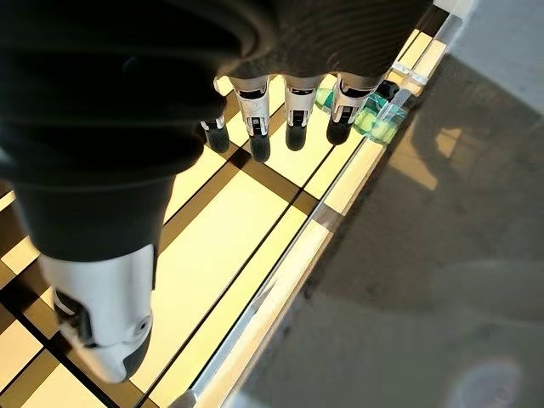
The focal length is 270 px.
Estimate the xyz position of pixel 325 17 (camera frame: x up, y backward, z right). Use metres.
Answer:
(0.046, -0.062, 0.015)

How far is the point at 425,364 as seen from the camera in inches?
3.52

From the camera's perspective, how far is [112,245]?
0.195 ft

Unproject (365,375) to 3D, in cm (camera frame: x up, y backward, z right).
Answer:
(-5.1, -8.7, 3.4)

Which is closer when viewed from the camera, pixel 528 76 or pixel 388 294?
pixel 388 294

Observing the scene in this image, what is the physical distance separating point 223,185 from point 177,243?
0.18m

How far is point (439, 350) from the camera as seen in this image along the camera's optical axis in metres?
0.09

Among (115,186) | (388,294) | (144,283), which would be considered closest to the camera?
(115,186)

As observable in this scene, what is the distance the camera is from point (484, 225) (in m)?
0.11

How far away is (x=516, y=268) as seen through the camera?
102mm

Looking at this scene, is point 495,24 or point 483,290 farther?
point 495,24

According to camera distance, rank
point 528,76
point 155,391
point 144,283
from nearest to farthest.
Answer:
1. point 144,283
2. point 528,76
3. point 155,391

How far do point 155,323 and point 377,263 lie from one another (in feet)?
1.84

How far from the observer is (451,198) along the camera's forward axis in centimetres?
11.5

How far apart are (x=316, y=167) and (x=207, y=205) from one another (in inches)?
11.71

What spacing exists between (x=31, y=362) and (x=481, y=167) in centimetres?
72.7

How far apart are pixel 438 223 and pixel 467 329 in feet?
0.13

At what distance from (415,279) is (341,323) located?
0.110 ft

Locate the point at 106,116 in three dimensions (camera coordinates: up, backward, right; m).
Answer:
(0.016, -0.043, -0.024)

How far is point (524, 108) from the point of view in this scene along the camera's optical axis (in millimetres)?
135

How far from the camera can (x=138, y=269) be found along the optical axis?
0.07 m

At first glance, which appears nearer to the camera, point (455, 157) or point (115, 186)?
point (115, 186)

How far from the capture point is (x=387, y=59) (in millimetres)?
79
